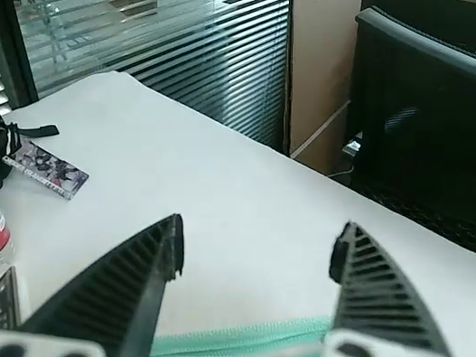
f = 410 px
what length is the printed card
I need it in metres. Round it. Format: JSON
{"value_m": 0.09}
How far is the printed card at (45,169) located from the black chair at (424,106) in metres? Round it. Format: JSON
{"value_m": 0.50}
